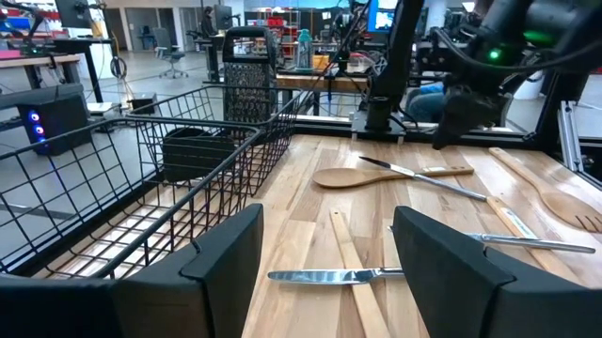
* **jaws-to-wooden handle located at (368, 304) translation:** 50 mm right, then 157 mm down, then 128 mm forward.
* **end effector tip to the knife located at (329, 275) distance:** 223 mm.
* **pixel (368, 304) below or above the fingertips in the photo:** Below.
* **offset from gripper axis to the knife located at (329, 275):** 17 mm right, then 152 mm down.
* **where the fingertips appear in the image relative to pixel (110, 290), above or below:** Above.
